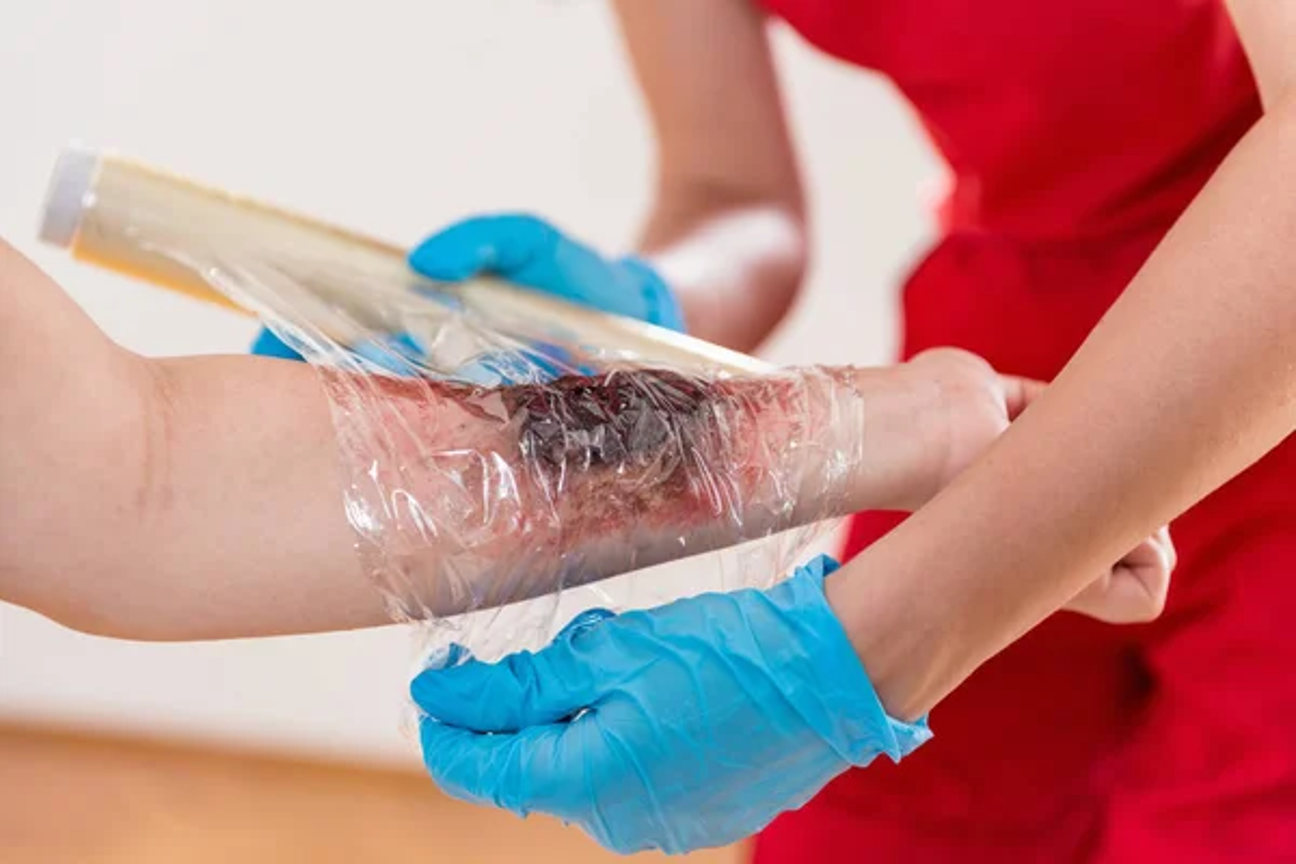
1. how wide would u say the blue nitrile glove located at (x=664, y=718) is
~8.3 centimetres
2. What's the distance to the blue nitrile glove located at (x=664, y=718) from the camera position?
~74.9 centimetres
